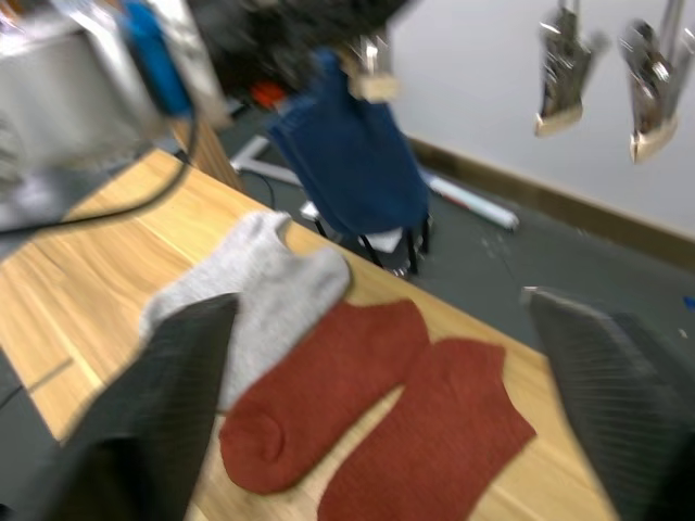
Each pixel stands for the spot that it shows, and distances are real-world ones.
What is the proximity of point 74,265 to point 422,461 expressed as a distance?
44.5 centimetres

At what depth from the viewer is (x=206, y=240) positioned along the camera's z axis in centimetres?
47.3

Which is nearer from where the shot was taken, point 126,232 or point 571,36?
point 571,36

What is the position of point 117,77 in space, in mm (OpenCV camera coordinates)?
(-98, -77, 179)

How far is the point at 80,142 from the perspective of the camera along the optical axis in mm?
181

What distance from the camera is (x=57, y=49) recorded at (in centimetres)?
16.6

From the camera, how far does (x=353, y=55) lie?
0.228 meters

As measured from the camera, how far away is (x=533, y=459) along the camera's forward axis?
0.282 meters

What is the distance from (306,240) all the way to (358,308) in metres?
0.107

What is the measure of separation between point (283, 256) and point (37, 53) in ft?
0.922

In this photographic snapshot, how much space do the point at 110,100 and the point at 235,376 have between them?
244mm

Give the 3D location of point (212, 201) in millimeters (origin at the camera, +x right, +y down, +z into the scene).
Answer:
(-164, -68, 514)

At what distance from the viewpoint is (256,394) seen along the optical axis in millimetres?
341

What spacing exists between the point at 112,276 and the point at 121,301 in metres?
0.043

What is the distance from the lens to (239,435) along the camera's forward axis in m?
0.321

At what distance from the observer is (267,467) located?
307 mm

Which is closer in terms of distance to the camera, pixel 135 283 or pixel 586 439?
pixel 586 439

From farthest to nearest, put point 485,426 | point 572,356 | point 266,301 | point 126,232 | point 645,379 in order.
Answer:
point 126,232, point 266,301, point 485,426, point 572,356, point 645,379

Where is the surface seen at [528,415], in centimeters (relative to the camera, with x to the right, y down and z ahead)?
(12.7, 11.1, 29.4)

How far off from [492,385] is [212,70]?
0.902ft

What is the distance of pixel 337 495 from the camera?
0.286m

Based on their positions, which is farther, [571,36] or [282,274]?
[282,274]

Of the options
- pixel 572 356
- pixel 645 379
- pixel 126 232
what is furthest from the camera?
pixel 126 232
